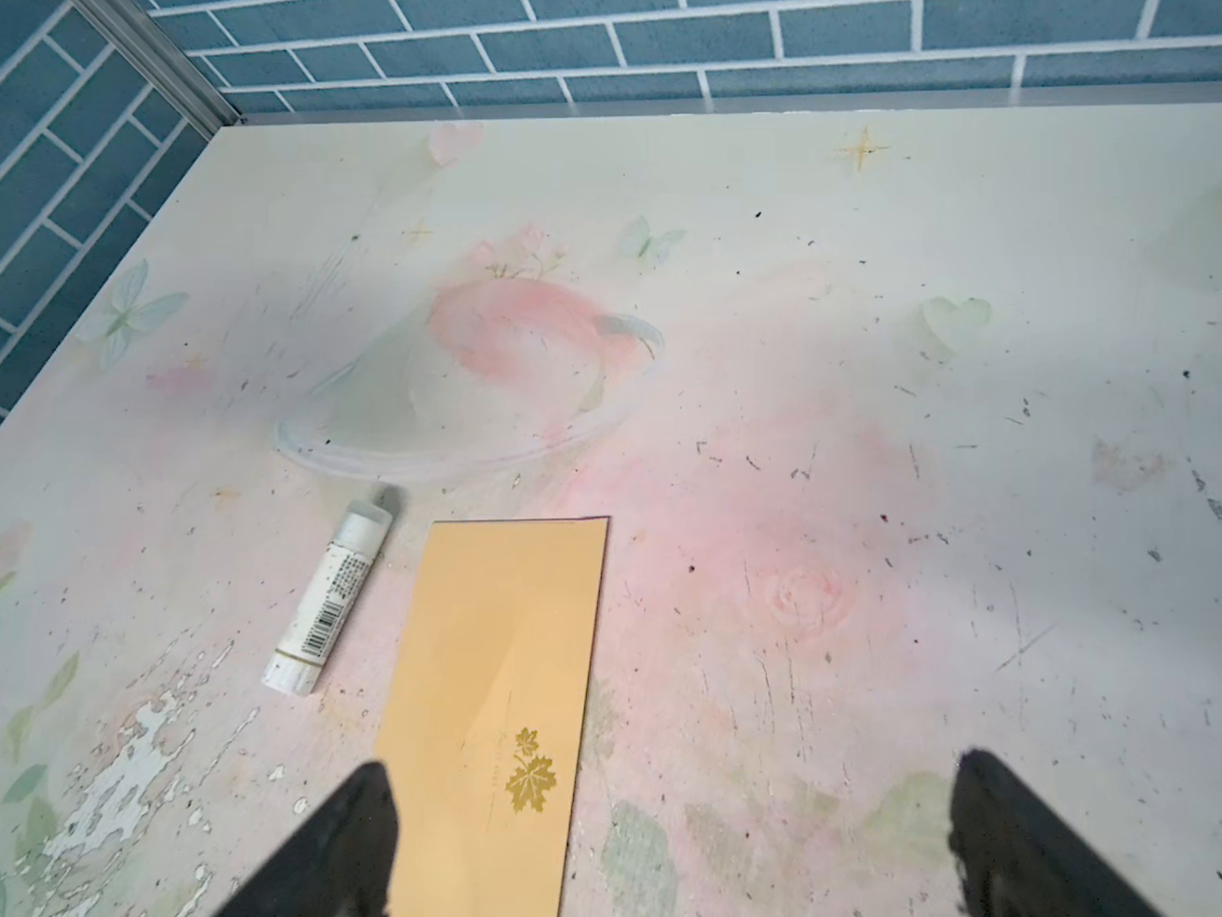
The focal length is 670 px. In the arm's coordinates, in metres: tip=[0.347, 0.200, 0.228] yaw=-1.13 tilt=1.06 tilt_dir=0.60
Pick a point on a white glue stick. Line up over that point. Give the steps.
White glue stick: pixel (331, 591)
Going straight down, the gripper lands at: (813, 843)
Error right in the picture ~ -0.246 m
Error up in the picture ~ 0.115 m
Picture right, in the arm's axes = (cos(yaw), sin(yaw)) = (cos(-1.13), sin(-1.13)) = (0.427, -0.904)
Picture up, in the arm's axes = (-sin(yaw), cos(yaw)) = (0.904, 0.427)
Move = error right * picture right + error up * picture up = -0.246 * (0.427, -0.904) + 0.115 * (0.904, 0.427) = (-0.001, 0.271) m
New position = tip + move = (0.347, 0.200) + (-0.001, 0.271) = (0.346, 0.471) m
Length of the move = sqrt((-0.001)**2 + 0.271**2) = 0.271 m
Already lined up (within 0.02 m)? 0.271 >= 0.02, so no
